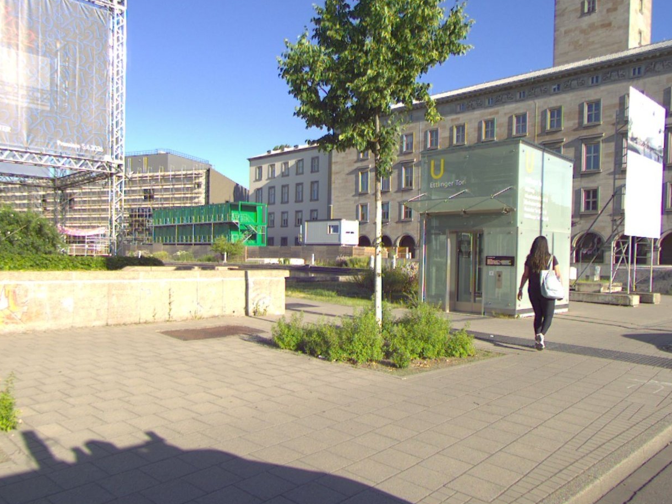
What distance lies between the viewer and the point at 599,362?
7.94m

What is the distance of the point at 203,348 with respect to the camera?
7308mm

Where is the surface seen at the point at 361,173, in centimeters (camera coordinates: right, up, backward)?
(339, 1033, -7551)

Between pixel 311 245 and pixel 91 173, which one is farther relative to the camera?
pixel 311 245

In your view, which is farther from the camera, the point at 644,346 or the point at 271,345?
the point at 644,346

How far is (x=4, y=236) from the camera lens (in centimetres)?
1407

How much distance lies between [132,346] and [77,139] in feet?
32.8

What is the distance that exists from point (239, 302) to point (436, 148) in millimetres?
7306

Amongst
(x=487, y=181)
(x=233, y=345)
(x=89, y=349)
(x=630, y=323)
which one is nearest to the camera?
(x=89, y=349)

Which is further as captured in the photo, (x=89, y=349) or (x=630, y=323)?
(x=630, y=323)

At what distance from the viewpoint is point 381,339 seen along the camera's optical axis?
784cm

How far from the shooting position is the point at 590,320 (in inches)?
532

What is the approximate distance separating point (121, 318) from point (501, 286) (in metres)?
9.22

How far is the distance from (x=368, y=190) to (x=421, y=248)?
196 ft

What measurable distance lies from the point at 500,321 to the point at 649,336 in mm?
2721

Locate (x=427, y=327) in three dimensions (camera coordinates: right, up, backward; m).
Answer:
(1.27, -1.03, -7.86)

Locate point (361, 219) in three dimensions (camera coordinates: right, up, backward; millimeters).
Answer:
(3307, 4193, -75399)

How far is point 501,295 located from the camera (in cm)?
1410

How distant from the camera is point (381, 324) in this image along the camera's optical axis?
27.9ft

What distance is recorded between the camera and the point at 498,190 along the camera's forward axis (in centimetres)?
1406

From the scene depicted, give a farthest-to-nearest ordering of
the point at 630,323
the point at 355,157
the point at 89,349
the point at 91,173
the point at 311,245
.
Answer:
the point at 355,157 > the point at 311,245 > the point at 91,173 > the point at 630,323 > the point at 89,349

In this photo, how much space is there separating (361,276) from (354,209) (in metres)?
56.7

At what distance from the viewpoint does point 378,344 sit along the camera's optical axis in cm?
736
